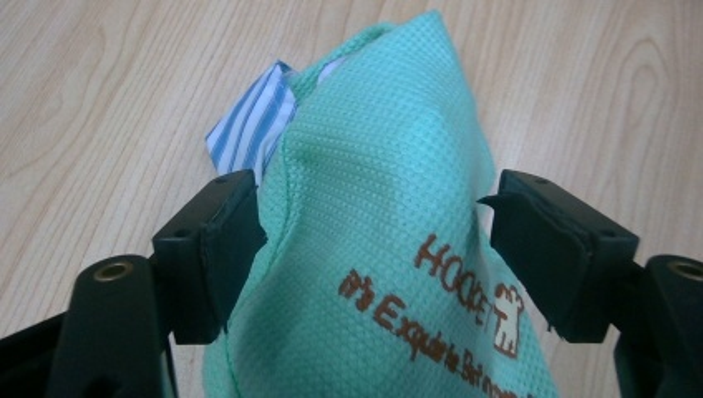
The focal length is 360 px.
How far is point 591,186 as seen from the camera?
0.144m

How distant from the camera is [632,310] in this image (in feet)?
0.217

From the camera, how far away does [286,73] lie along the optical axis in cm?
14.1

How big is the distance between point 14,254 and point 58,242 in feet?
0.058

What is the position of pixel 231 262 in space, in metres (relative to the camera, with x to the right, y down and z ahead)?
(-0.028, 0.015, 0.083)

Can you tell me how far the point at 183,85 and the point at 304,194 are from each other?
0.088 meters

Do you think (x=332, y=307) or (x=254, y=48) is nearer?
(x=332, y=307)

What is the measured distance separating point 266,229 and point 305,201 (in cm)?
1.5

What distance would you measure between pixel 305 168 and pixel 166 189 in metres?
0.070

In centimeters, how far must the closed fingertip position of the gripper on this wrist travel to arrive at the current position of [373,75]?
4.1

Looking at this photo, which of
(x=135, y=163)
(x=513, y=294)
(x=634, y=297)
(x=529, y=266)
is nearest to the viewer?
(x=634, y=297)

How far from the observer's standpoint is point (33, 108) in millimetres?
157

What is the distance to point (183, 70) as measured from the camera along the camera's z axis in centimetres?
15.9

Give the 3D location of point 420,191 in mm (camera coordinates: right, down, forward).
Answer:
(18, -2, 93)

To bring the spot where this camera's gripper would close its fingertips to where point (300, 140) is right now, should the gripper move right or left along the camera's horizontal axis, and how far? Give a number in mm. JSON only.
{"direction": "left", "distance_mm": 25}

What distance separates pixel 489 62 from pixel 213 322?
0.490ft

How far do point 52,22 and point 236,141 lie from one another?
11.7 cm

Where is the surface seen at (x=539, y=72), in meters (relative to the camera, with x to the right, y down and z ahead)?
(0.082, -0.056, 0.156)

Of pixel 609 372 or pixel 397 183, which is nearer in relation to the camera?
pixel 397 183

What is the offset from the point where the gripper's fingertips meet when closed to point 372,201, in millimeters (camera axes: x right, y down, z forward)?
(-4, -1, -15)

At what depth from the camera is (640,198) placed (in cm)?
14.2

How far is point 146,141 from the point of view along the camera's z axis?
0.498 feet

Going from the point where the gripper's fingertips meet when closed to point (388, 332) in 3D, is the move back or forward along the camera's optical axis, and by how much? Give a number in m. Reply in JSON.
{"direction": "back", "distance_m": 0.027}

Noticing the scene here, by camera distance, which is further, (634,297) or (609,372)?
(609,372)

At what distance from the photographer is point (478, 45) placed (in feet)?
0.523

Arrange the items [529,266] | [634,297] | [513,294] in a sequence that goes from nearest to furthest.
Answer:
[634,297] → [529,266] → [513,294]

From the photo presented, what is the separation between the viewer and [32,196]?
0.148 m
